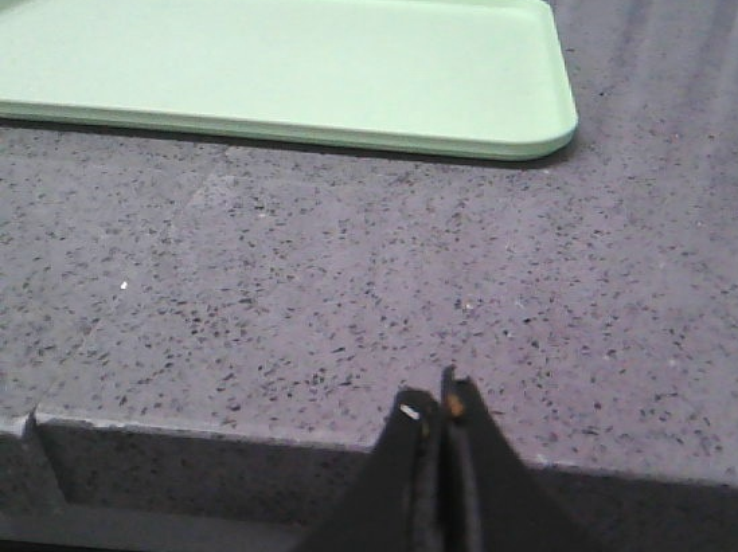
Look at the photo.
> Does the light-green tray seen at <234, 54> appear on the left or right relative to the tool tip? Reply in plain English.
The side of the gripper that the light-green tray seen at <234, 54> is on is the left.
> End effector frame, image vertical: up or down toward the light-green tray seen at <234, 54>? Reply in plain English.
In the camera picture, the vertical way to aim at the light-green tray seen at <234, 54> is up.
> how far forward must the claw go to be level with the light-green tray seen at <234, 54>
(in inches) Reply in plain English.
The remaining forward travel before the fingers are even with the light-green tray seen at <234, 54> is 12.5 inches.
